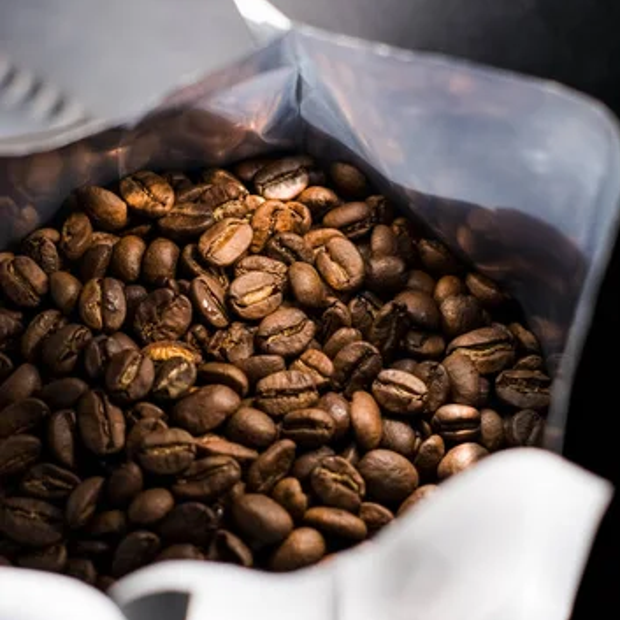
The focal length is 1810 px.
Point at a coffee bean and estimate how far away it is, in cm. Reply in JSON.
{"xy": [206, 408], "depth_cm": 29.0}
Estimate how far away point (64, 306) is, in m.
0.31
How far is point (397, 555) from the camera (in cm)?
24.4
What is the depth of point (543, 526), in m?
0.26
